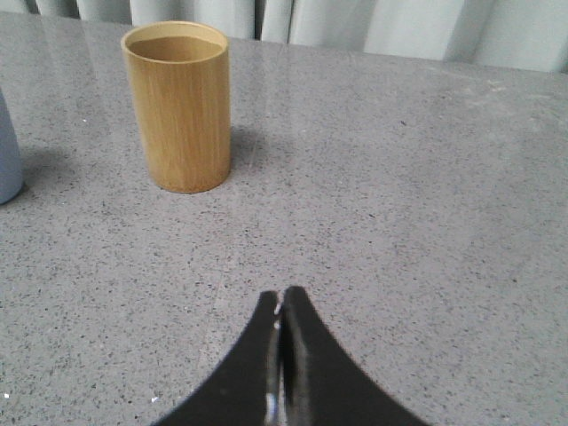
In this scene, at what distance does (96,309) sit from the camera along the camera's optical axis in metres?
0.313

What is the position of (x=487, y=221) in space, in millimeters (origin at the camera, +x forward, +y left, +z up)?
(409, -192, -17)

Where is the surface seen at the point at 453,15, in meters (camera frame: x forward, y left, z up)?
(0.623, -0.243, 0.264)

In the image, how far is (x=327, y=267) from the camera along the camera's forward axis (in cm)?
35.5

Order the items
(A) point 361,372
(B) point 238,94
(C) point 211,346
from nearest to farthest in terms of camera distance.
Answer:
(A) point 361,372 → (C) point 211,346 → (B) point 238,94

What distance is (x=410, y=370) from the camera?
0.295 meters

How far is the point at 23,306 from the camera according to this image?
0.311m

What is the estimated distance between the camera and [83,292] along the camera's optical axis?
0.323 meters

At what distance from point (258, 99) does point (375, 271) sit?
286mm

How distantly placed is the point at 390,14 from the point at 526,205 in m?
0.376

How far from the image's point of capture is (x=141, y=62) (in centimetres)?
31.7

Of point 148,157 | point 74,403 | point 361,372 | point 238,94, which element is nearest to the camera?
point 361,372

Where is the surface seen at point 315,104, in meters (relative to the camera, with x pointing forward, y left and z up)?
(0.548, -0.043, 0.123)

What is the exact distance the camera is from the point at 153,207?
1.287 ft

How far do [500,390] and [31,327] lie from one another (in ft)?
1.038

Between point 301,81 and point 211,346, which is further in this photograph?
point 301,81

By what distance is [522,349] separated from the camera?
31.3cm

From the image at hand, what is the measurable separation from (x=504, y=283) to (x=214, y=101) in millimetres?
278

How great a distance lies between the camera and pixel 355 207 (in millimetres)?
412

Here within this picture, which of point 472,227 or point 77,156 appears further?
point 77,156

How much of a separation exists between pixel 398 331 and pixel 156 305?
0.176 metres

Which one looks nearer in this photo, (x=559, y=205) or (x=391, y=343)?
(x=391, y=343)

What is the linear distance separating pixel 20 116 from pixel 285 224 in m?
0.324
